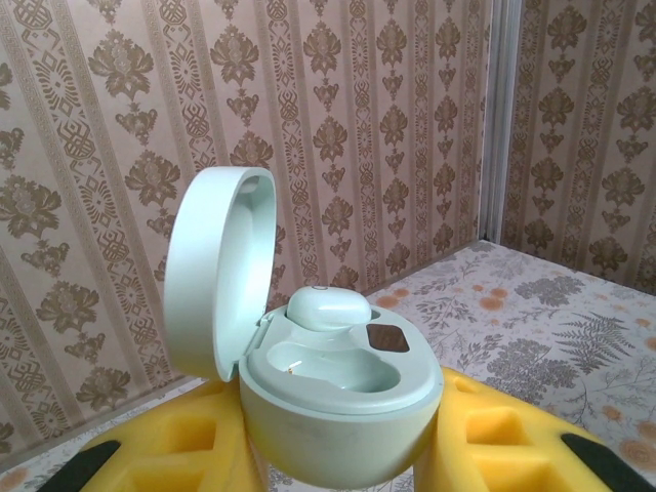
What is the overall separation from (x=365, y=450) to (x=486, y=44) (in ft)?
3.003

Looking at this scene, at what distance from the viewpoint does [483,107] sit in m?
0.856

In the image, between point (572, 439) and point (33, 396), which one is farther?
point (33, 396)

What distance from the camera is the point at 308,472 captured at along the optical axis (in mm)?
69

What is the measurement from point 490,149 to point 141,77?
71.7cm

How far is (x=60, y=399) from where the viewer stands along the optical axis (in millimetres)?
534

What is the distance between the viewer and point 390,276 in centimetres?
84.2

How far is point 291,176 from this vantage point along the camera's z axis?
638 mm

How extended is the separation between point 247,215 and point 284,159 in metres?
0.541

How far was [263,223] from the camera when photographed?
10.5 cm

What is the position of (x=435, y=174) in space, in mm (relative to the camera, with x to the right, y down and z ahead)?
(216, -150, 831)

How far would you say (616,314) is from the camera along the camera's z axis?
2.098 ft

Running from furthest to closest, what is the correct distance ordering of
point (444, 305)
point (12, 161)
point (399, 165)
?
point (399, 165) > point (444, 305) > point (12, 161)

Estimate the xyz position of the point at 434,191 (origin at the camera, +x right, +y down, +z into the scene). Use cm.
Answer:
(21.7, -11.7, 84.4)

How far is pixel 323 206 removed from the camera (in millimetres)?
692

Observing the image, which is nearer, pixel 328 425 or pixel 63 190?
pixel 328 425

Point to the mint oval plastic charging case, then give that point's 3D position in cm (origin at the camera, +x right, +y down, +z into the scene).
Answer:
(328, 395), at (-0.1, 2.5, 6.7)

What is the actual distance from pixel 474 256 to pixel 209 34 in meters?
0.654
